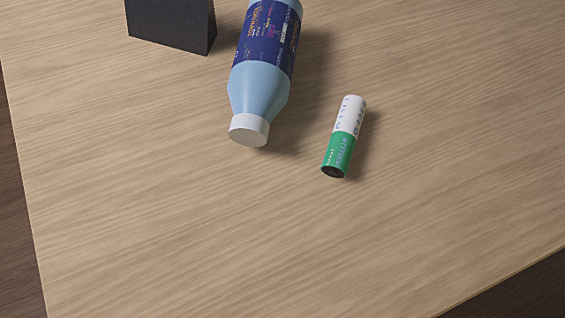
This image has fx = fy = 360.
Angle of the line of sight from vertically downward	24 deg
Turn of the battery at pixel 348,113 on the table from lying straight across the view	71 deg
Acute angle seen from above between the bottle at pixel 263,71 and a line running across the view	81 deg
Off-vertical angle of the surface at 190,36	23 deg
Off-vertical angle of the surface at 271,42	78 deg
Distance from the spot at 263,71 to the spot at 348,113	7.8 cm
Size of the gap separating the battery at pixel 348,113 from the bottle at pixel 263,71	4.4 cm
